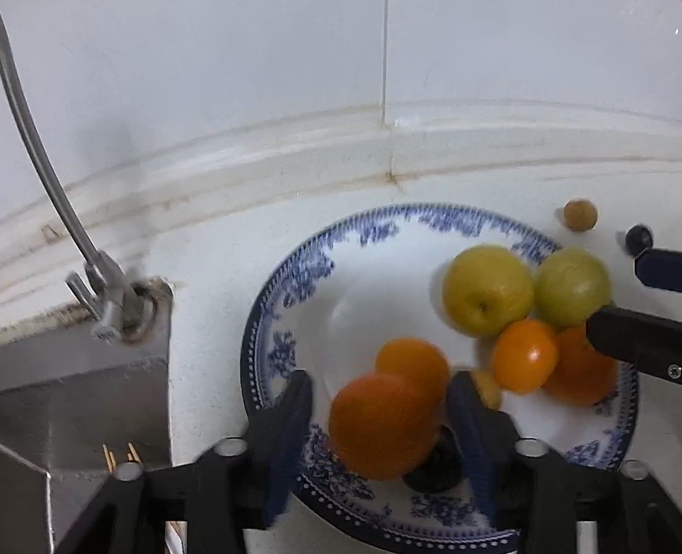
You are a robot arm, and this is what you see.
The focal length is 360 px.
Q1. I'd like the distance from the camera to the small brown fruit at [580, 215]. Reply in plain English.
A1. Roughly 9.2 in.

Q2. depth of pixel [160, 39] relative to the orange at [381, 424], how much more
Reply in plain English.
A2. Estimated 3.3 in.

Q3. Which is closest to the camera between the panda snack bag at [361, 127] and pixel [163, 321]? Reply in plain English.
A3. The camera can't see the panda snack bag from here.

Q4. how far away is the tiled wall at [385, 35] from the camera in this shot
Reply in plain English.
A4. Roughly 8.7 in.

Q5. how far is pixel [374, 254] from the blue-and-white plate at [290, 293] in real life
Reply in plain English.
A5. 2.3 in

